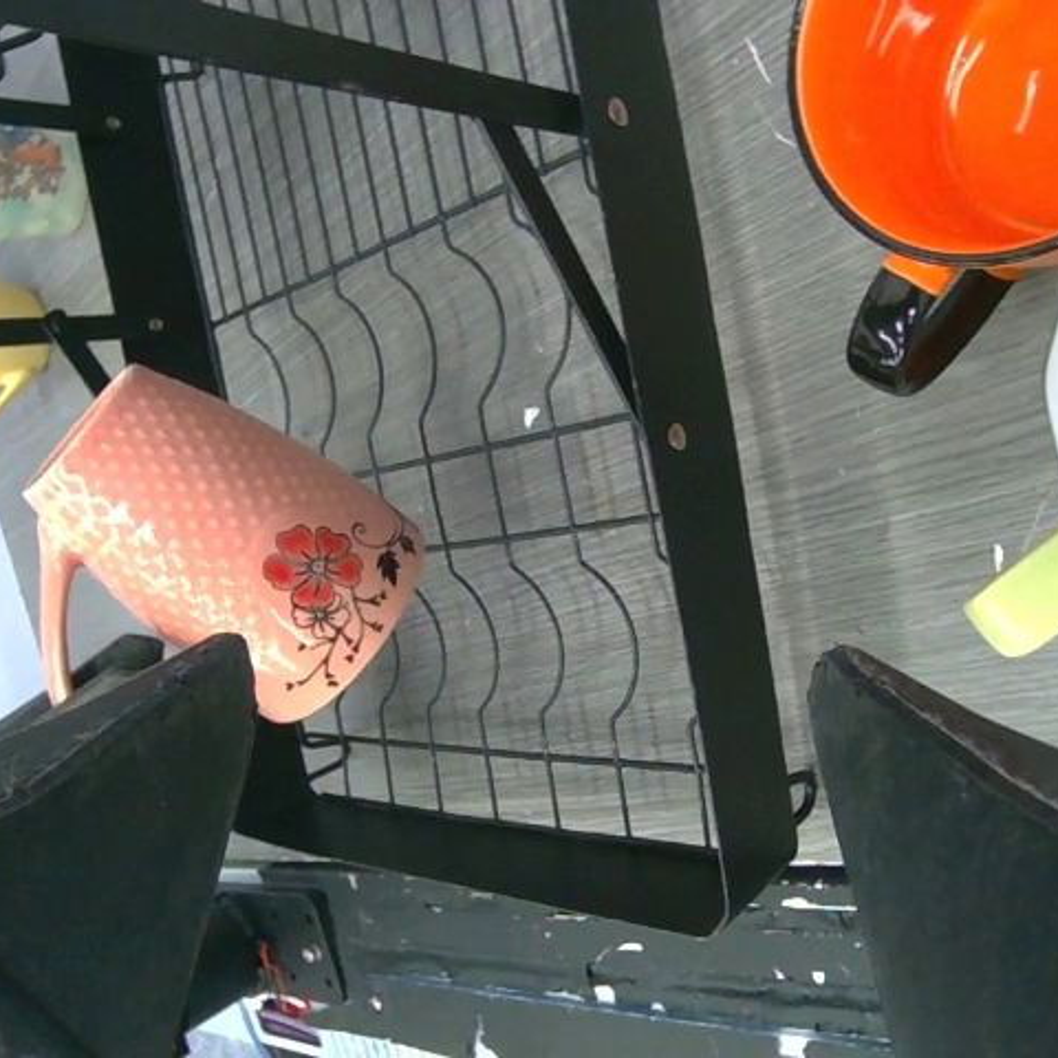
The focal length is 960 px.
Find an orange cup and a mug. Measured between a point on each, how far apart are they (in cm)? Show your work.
Orange cup: at (997, 115), depth ≈ 25.0 cm
Mug: at (232, 534), depth ≈ 27.7 cm
Difference across the image ≈ 23.8 cm
Depth difference = 27.7 - 25.0 = 2.7 cm
Distance = √(difference across the image² + depth difference²) = √(23.8² + 2.7²) = 24.0 cm
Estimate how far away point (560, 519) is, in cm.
36.0
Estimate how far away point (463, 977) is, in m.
0.492
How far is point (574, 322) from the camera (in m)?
0.338
